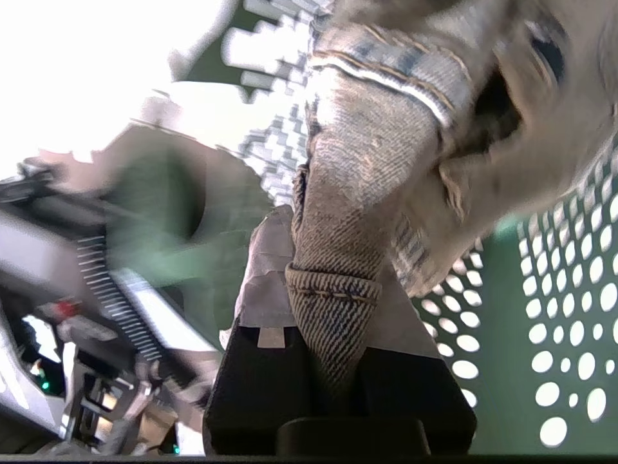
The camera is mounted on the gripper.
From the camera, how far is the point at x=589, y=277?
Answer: roughly 323 millimeters
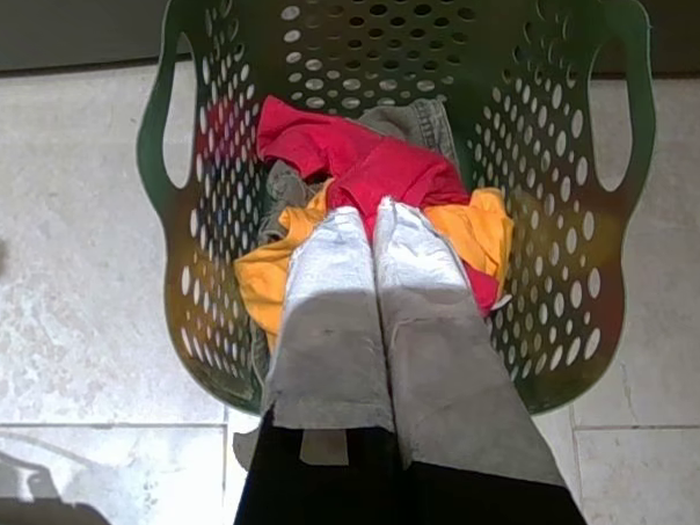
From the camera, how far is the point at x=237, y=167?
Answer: roughly 620 millimeters
